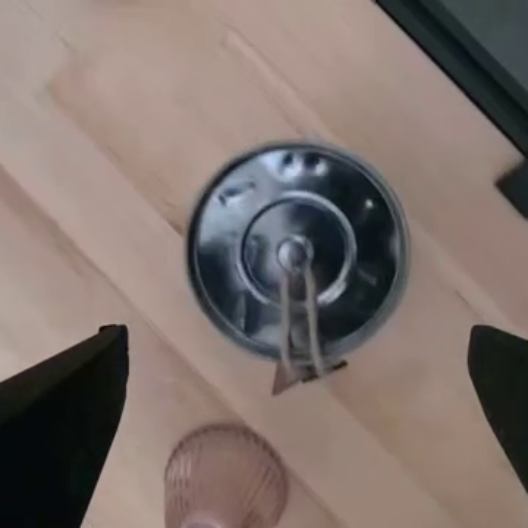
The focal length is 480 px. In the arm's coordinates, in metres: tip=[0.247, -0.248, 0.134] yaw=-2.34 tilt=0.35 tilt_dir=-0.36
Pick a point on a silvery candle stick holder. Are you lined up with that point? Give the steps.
Silvery candle stick holder: pixel (294, 251)
Going straight down, the gripper lands at: (314, 319)
Gap right in the image ≈ -0.007 m
Gap up in the image ≈ 0.023 m
Image right, in the arm's axes = (cos(yaw), sin(yaw)) = (cos(-2.34), sin(-2.34)) = (-0.696, -0.718)
Image up, in the arm's axes = (-sin(yaw), cos(yaw)) = (0.718, -0.696)
Move = gap right · image right + gap up · image up = -0.007 · (-0.696, -0.718) + 0.023 · (0.718, -0.696) = (0.021, -0.011) m
Goal = tip + move = (0.247, -0.248) + (0.021, -0.011) = (0.268, -0.259) m
Length of the move = √(0.021² + (-0.011)²) = 0.024 m
Lined up (within 0.02 m)? 0.024 ≥ 0.02, so no
